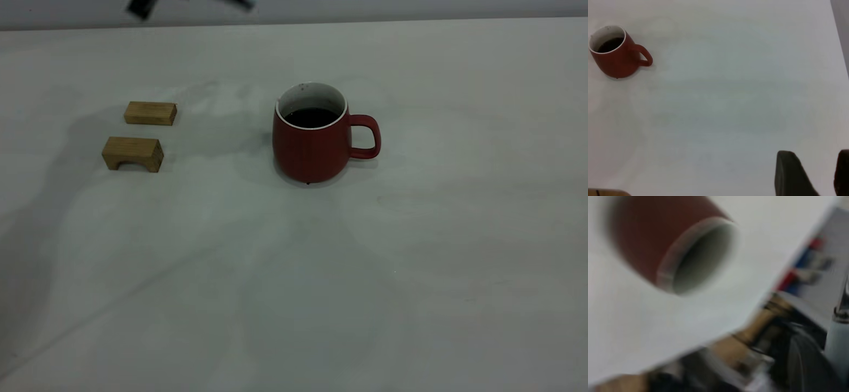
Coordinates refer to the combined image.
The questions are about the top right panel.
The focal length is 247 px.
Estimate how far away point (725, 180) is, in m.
0.453
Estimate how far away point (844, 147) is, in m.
0.479
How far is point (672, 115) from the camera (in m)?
0.520
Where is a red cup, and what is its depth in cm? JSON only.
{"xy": [614, 53], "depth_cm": 49.2}
